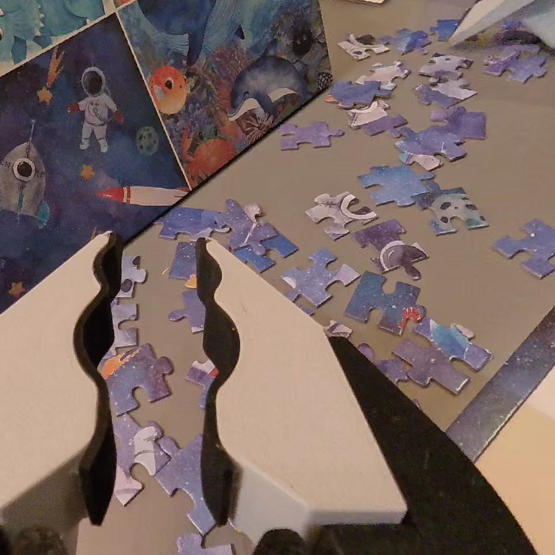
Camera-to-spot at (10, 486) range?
5.9 centimeters.

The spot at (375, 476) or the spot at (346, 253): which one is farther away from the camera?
The spot at (346, 253).

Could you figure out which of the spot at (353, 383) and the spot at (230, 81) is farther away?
The spot at (230, 81).

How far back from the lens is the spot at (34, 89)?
21.3 centimeters.

